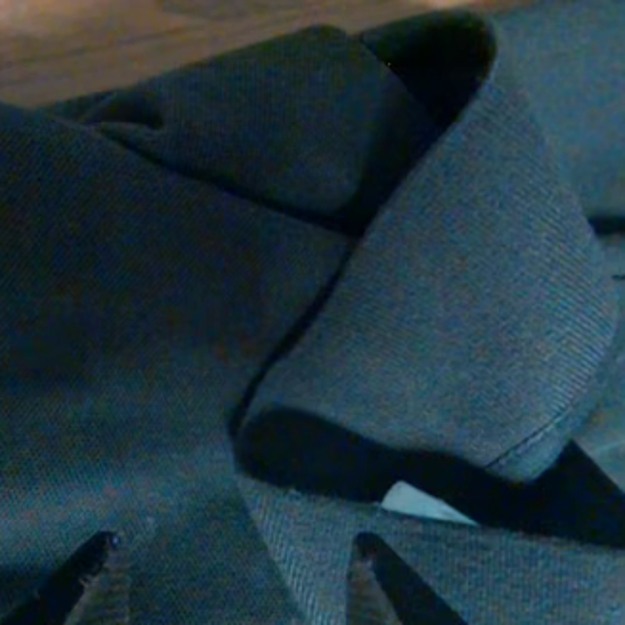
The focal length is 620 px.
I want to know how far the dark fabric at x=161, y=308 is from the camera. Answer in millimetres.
141
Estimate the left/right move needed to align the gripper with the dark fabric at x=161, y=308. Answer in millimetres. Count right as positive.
-15
